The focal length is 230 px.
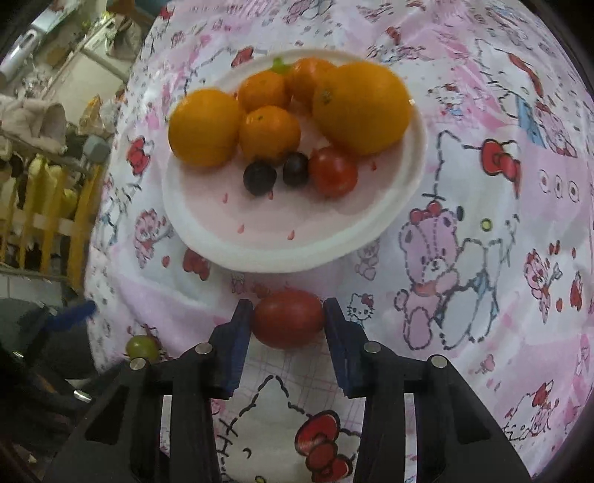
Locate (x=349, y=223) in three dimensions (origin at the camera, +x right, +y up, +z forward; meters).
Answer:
(0.034, 0.013, 0.122)

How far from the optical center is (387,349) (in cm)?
7.6

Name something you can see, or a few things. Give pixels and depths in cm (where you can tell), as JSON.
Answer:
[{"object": "red tomato", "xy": [333, 172], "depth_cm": 12.2}, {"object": "white plate", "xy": [260, 256], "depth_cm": 12.8}, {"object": "yellow fence", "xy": [45, 208]}]

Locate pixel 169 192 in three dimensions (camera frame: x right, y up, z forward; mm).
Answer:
(-91, 42, 157)

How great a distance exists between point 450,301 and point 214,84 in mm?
249

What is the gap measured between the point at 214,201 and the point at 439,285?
0.161 m

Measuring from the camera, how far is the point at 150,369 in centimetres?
6.4

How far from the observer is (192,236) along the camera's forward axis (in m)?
0.142

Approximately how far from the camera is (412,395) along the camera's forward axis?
3.73 inches

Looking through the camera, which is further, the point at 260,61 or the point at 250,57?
the point at 250,57

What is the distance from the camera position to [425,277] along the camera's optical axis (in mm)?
113

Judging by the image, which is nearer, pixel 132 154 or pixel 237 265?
pixel 237 265

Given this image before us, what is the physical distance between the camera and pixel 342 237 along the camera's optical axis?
0.385ft

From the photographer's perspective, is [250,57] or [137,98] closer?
[250,57]

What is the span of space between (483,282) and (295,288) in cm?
11.4

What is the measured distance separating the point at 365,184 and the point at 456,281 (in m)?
0.080

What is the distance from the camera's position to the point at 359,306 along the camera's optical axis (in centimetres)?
12.6

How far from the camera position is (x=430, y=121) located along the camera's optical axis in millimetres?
119
